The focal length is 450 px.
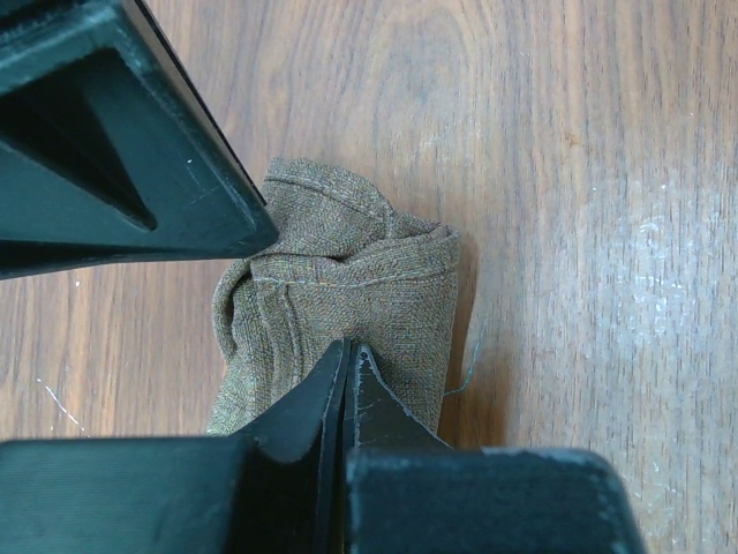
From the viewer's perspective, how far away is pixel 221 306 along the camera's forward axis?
0.158m

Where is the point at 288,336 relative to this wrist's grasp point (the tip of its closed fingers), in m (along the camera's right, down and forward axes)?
(-0.021, -0.006, 0.003)

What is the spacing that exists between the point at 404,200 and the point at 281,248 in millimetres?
47

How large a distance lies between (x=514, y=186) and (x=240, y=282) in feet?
0.323

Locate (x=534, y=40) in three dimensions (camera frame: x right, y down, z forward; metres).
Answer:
(0.053, -0.081, 0.151)

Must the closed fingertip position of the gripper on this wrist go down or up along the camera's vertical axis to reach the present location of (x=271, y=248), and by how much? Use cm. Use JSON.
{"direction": "up", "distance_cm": 3.5}

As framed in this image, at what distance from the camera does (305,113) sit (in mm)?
178

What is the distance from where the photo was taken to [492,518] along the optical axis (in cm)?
3.0

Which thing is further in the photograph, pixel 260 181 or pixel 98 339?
pixel 98 339

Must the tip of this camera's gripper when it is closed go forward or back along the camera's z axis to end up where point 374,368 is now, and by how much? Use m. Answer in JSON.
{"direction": "back", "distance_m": 0.029}

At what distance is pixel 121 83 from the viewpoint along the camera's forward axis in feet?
0.236

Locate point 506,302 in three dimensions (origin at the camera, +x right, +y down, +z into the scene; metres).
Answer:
(0.043, 0.007, 0.147)

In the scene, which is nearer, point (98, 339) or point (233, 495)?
point (233, 495)

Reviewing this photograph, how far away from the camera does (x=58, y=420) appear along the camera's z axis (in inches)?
8.34

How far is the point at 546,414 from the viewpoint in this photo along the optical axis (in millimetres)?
141

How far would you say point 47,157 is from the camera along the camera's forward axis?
7.1 centimetres

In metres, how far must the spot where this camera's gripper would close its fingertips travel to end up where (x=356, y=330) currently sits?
0.010

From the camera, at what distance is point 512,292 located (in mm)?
147

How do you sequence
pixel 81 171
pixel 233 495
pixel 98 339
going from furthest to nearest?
pixel 98 339 > pixel 81 171 > pixel 233 495

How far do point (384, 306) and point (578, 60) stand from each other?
0.335 ft

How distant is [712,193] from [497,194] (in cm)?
6.1

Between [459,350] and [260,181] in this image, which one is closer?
[459,350]

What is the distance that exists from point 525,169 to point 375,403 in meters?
0.097

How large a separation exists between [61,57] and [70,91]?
1.4 cm

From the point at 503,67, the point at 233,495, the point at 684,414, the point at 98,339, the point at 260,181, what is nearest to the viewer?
the point at 233,495

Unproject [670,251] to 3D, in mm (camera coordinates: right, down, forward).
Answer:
(88, -9, 133)

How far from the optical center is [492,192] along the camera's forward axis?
0.497 ft
